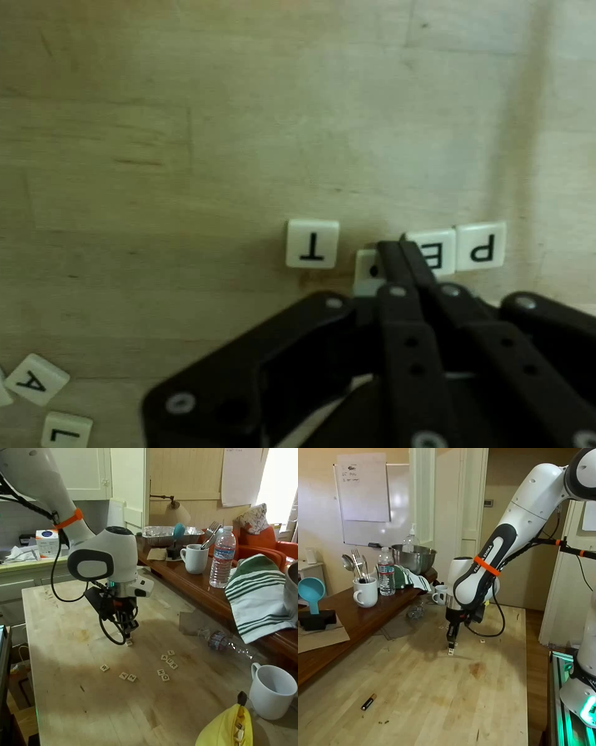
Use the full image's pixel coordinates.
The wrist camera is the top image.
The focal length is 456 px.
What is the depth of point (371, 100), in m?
0.15
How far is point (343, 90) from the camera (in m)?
0.15
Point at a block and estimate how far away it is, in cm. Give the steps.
Location: (37, 379)
Edges: (17, 367), (57, 393)
Size in the image = √((57 - 17)² + (393 - 367)²) = 48 px
True size ≈ 1.9 cm
Distance from the camera = focal length × true size / size in the image = 456 × 1.9 / 48 = 18.1 cm
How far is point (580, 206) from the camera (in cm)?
17.1
